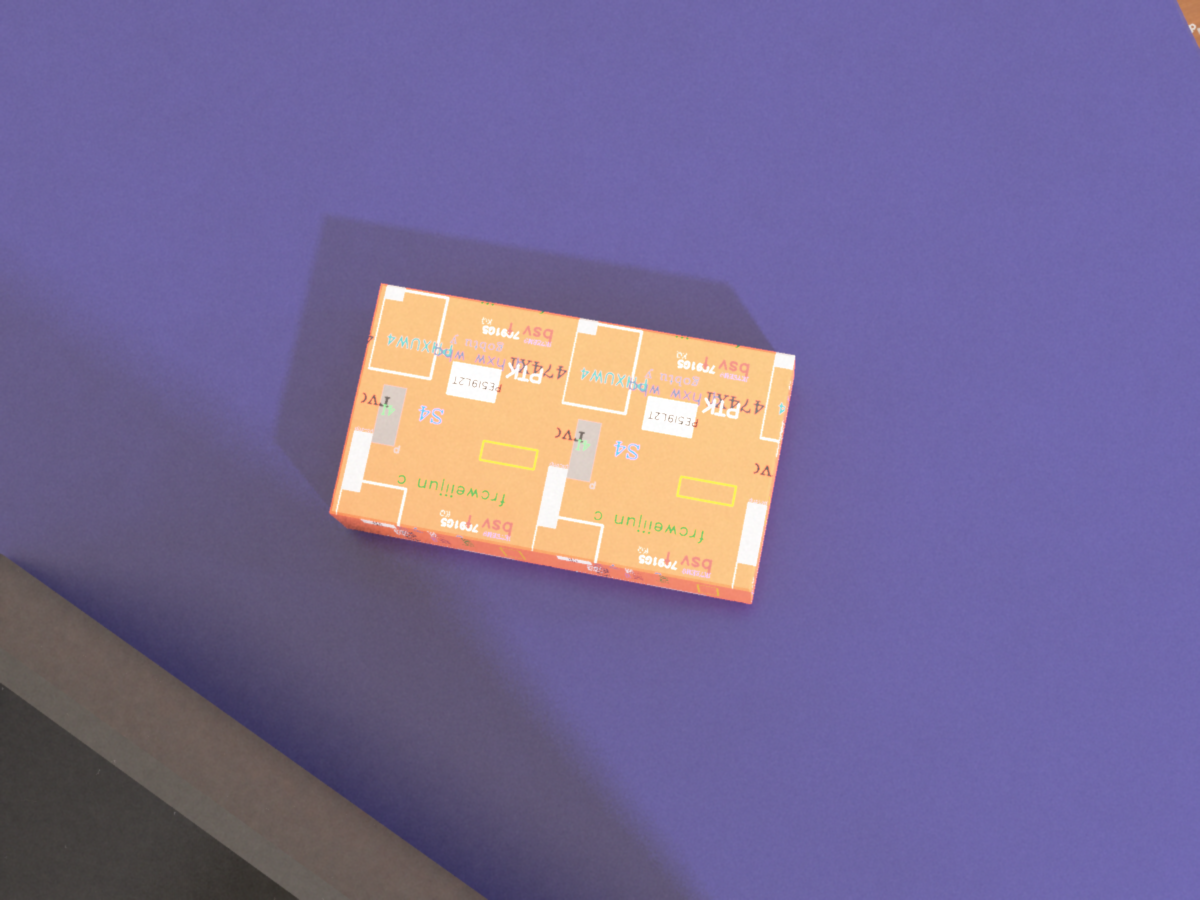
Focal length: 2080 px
A gripper closing on the box needs an opening of about 0.082m.
The actual length of the box is close to 0.141m.
